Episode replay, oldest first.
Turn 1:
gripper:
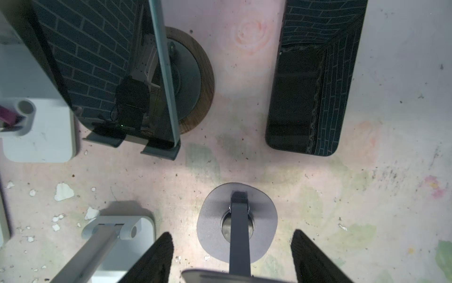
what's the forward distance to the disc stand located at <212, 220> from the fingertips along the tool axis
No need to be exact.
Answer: 57 millimetres
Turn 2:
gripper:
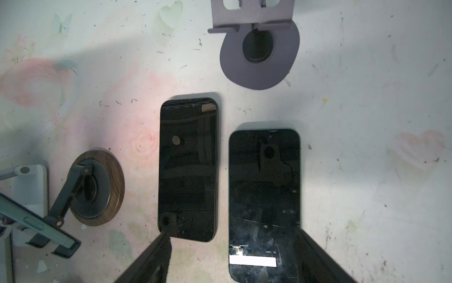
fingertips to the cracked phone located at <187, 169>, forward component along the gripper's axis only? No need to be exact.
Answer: 89 millimetres
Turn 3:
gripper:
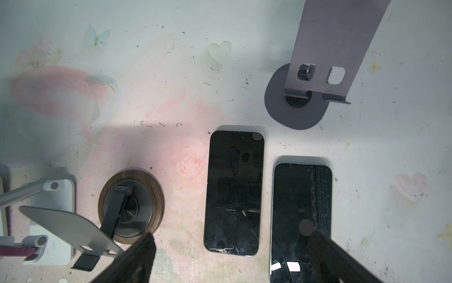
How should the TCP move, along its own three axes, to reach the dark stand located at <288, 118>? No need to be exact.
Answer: Right 80 millimetres; up 24 millimetres; forward 148 millimetres
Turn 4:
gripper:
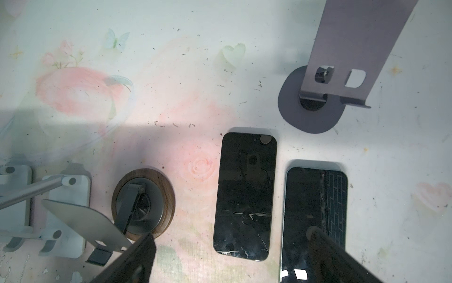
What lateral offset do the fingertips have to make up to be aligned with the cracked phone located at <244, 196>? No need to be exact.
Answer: Right 20 millimetres
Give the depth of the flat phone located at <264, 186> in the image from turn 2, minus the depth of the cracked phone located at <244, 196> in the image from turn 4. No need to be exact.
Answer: -45 millimetres
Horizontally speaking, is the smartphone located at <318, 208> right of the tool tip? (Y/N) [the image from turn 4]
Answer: Y
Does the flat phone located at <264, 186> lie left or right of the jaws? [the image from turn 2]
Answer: Right
